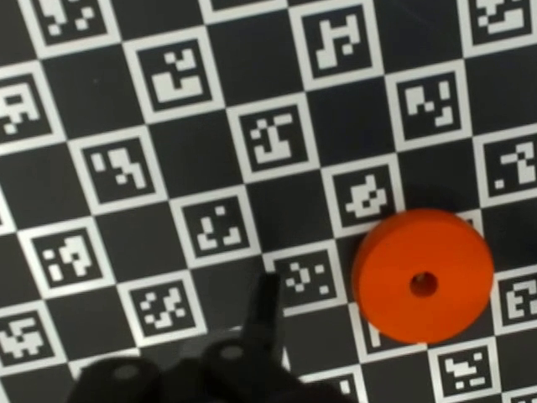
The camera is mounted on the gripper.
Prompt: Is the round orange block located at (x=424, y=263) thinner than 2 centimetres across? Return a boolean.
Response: False

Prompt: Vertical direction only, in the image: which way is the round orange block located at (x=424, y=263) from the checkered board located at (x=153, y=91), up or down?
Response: Down

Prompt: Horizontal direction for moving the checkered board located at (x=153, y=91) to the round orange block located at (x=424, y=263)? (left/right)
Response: Right

